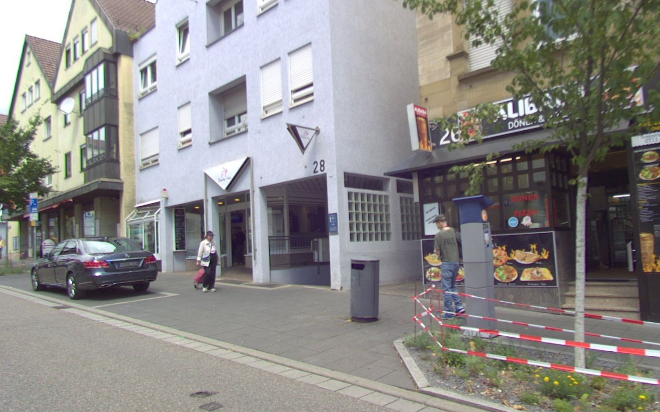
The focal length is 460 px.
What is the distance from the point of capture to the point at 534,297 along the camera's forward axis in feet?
25.9

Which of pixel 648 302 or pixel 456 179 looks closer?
pixel 648 302

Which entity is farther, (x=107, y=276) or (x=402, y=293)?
(x=107, y=276)

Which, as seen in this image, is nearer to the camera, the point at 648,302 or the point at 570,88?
the point at 570,88

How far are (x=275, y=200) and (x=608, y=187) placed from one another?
10.2 m

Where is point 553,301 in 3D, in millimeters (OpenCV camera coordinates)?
(3818, 1588, 7668)

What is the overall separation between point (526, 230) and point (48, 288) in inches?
519

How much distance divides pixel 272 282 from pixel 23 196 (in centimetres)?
1453

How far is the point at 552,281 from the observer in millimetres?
7637

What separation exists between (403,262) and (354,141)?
11.9 feet

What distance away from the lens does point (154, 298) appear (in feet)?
37.2

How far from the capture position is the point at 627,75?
3523 millimetres

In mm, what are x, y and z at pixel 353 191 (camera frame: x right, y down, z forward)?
(605, -362, 11600)

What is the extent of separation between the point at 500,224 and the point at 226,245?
10.7 m

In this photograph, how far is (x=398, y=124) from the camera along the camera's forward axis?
13369 mm

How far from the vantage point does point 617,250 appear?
1106 cm

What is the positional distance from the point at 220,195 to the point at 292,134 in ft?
12.0

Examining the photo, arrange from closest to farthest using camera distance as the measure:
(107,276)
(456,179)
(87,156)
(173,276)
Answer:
(456,179) → (107,276) → (173,276) → (87,156)

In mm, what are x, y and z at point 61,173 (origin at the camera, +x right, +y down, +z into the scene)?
(-14617, -1706, 25564)

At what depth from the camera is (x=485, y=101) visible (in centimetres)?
482

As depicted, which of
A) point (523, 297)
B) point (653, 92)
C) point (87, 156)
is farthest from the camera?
point (87, 156)

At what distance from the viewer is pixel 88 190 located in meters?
19.8

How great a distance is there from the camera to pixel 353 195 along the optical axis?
38.1ft
